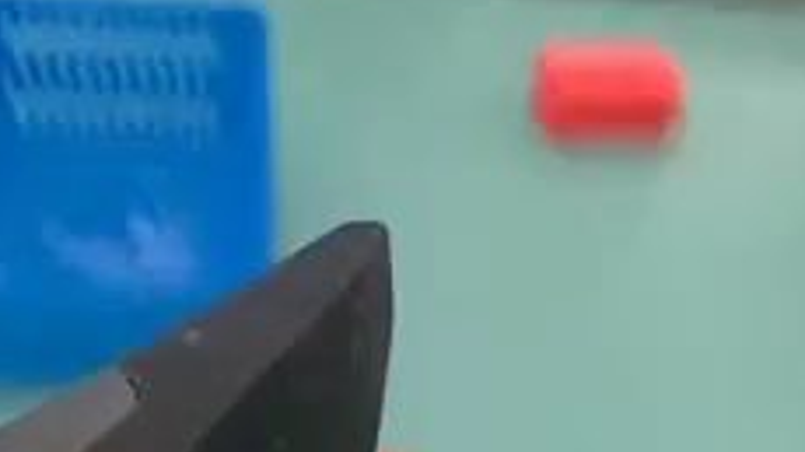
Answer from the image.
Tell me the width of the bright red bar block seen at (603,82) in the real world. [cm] 4.3 centimetres
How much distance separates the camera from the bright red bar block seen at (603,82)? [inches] 19.1 inches
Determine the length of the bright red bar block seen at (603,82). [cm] 6.6 centimetres
